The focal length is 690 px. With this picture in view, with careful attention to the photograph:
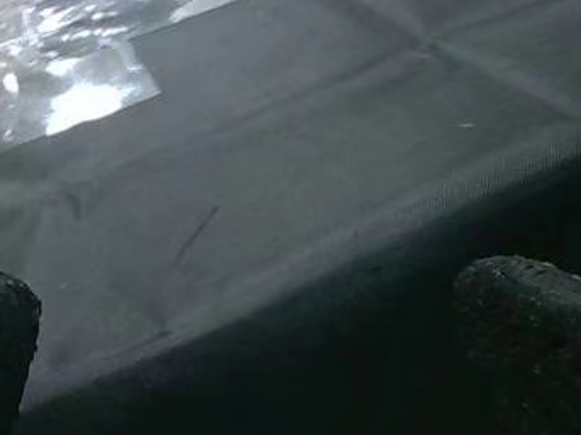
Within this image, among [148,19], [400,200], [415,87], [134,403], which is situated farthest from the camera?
[148,19]

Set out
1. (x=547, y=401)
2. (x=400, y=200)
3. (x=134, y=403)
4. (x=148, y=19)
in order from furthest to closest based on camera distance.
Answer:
(x=148, y=19) → (x=400, y=200) → (x=134, y=403) → (x=547, y=401)

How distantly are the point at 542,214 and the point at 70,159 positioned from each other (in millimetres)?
135

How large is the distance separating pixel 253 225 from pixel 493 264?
0.088m

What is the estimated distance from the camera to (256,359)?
0.156 metres

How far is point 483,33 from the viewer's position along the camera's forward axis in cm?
23.3

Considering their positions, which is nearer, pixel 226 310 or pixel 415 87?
pixel 226 310

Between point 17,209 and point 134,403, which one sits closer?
point 134,403

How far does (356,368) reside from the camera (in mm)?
166

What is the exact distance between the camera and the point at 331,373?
164 mm

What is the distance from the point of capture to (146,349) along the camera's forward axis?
0.154m

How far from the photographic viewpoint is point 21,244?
7.29 inches

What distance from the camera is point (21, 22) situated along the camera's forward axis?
0.293 meters

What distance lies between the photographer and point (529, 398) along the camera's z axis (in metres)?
0.085

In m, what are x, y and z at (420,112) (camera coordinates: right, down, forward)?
(0.036, -0.030, 0.206)

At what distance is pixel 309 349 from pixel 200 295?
2.8cm

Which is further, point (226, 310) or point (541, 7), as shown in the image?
point (541, 7)

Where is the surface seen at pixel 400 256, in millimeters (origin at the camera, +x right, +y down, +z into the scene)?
(25, 9, 167)

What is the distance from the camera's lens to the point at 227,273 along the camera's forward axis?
16.9 cm

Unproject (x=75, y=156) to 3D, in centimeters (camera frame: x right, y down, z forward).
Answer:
(-6.8, -1.9, 21.3)

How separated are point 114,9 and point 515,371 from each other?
25.0 cm

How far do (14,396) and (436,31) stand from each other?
7.57 inches
